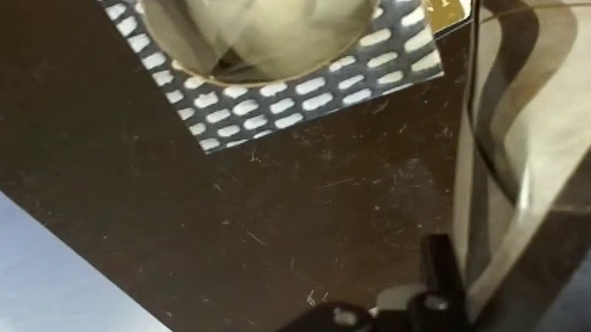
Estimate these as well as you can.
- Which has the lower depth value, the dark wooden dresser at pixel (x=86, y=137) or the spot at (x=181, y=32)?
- The spot at (x=181, y=32).
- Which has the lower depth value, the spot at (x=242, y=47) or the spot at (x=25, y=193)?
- The spot at (x=242, y=47).
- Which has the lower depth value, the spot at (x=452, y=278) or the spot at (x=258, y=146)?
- The spot at (x=452, y=278).
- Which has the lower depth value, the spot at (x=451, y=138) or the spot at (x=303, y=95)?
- The spot at (x=303, y=95).
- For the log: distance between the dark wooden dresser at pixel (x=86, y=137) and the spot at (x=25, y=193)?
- ~8.9 centimetres.
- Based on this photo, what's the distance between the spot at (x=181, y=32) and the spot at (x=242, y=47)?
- ~2.4 centimetres.
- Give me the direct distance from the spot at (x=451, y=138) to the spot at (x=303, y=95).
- ~25.3 centimetres.
